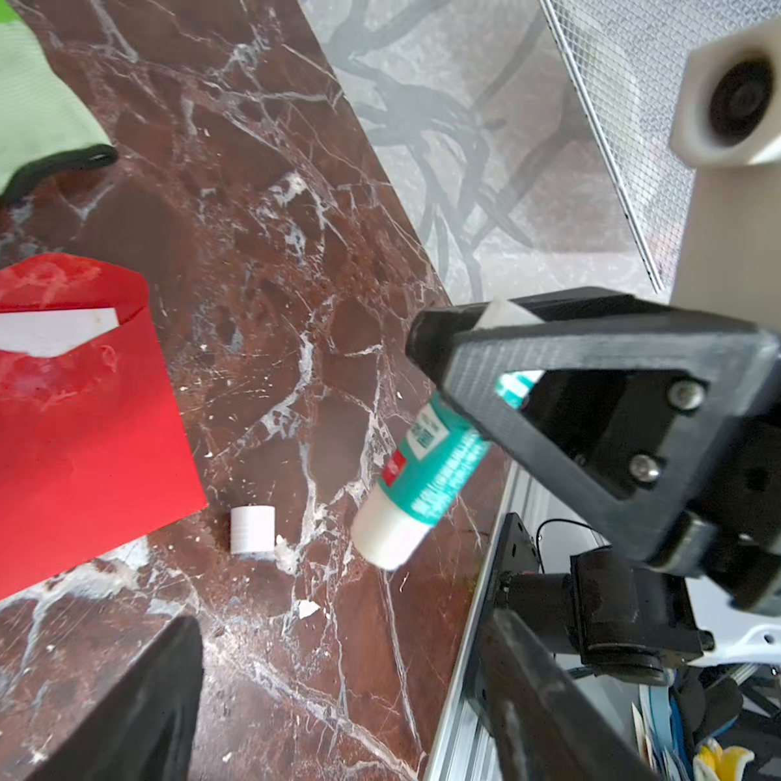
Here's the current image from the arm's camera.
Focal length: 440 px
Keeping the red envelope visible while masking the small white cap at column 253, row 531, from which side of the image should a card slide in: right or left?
right
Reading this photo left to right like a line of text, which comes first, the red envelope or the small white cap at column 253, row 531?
the red envelope
